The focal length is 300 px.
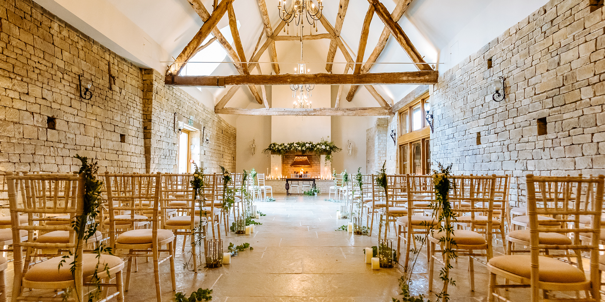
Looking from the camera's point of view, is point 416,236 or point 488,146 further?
point 488,146

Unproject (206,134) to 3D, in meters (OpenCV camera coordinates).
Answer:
(-3.14, -0.55, 9.77)

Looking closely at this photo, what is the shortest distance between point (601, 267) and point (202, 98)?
938 cm

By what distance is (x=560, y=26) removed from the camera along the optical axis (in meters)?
3.61

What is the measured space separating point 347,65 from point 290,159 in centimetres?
513

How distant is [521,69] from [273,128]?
972 centimetres

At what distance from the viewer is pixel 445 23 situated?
19.5 feet

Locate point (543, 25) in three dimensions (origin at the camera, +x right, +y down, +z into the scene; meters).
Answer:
(3.12, -1.63, 3.88)

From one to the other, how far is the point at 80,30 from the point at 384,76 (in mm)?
5828

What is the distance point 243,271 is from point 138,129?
4625mm

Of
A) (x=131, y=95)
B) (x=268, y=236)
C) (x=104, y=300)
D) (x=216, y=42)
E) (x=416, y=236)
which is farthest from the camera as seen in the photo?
(x=216, y=42)

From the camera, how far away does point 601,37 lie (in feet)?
10.1

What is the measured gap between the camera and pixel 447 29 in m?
6.05

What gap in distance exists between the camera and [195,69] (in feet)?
28.3

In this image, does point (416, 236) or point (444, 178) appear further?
point (416, 236)

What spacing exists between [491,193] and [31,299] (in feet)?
9.89

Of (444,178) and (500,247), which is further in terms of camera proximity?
(500,247)

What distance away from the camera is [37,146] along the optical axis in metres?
3.85

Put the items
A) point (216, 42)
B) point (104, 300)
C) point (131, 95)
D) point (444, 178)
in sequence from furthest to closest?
point (216, 42), point (131, 95), point (444, 178), point (104, 300)

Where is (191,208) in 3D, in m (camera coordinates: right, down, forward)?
(-1.01, 0.52, 2.71)

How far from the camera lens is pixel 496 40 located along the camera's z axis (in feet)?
15.9

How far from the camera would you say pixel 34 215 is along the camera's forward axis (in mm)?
3213

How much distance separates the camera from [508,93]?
4570 millimetres
